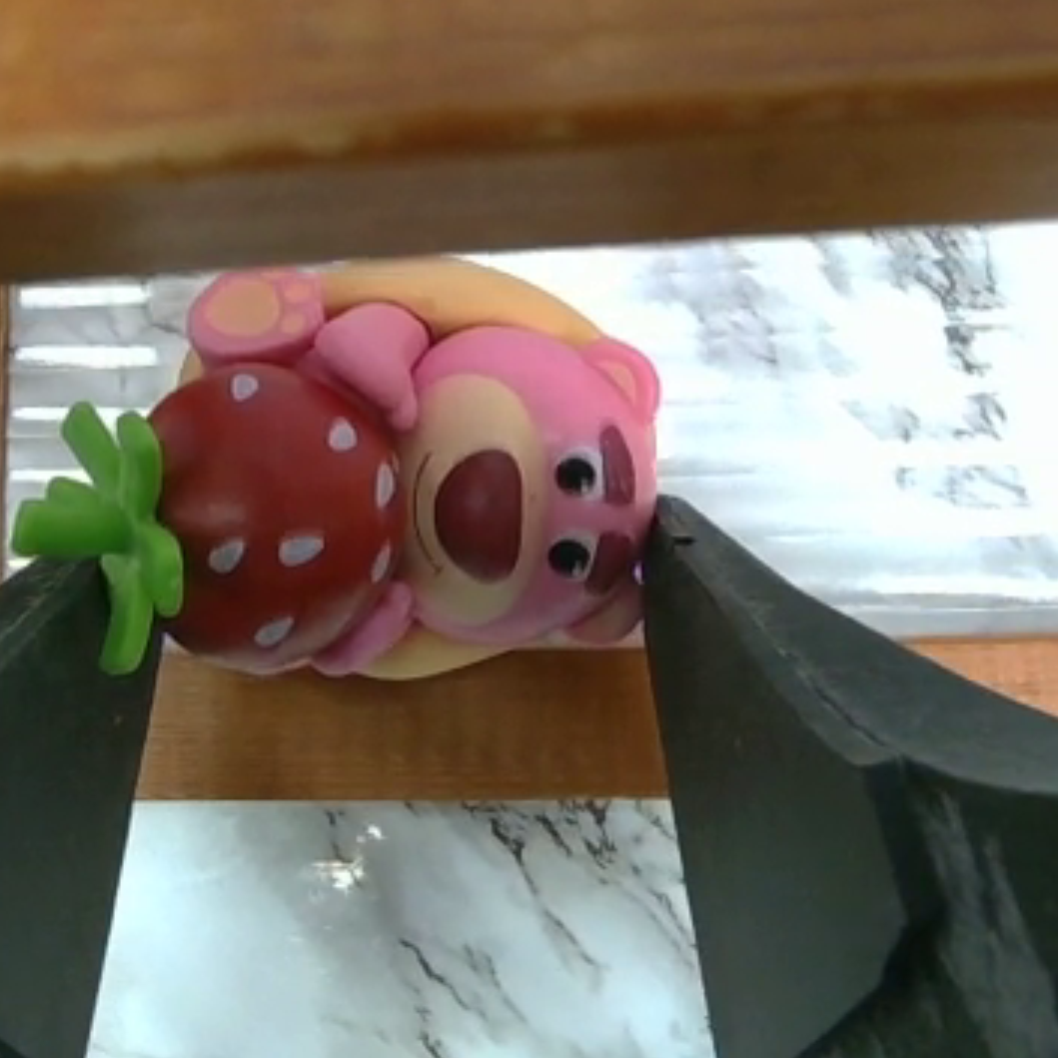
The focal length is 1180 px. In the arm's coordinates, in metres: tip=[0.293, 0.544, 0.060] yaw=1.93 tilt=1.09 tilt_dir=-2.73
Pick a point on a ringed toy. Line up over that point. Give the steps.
Ringed toy: pixel (391, 475)
Spot straight below the gripper: (400, 530)
Error right in the picture: about 0.003 m
Error up in the picture: about 0.003 m
Picture right, in the arm's axes = (cos(yaw), sin(yaw)) = (cos(1.93), sin(1.93)) = (-0.352, 0.936)
Picture up, in the arm's axes = (-sin(yaw), cos(yaw)) = (-0.936, -0.352)
Move = error right * picture right + error up * picture up = 0.003 * (-0.352, 0.936) + 0.003 * (-0.936, -0.352) = (-0.004, 0.002) m
Target = tip + move = (0.293, 0.544) + (-0.004, 0.002) = (0.289, 0.546) m
Length of the move = sqrt((-0.004)^2 + 0.002^2) = 0.004 m
Lined up to begin with (within 0.02 m)? 0.004 < 0.02, so yes
